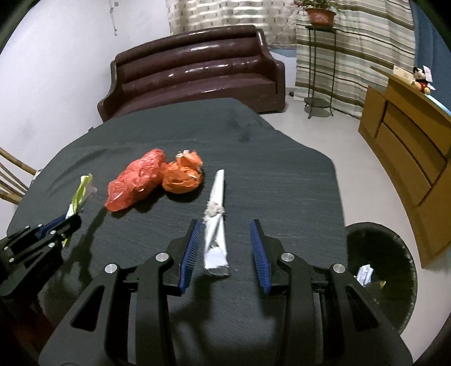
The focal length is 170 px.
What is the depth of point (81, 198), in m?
0.149
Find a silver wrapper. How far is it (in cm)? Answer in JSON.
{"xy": [216, 222], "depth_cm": 14.1}
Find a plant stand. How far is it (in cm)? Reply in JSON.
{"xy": [318, 102], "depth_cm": 136.5}
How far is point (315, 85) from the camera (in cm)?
139.8
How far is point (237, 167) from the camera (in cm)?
20.2
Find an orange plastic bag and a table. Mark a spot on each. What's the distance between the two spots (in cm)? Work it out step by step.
Orange plastic bag: at (183, 176), depth: about 16.4 cm
Table: at (282, 183), depth: about 17.6 cm
Difference in the image plane: about 10.0 cm
Depth difference = 17.6 - 16.4 = 1.2 cm
Total distance = sqrt(difference in the image plane^2 + depth difference^2) = sqrt(10.0^2 + 1.2^2) = 10.1 cm
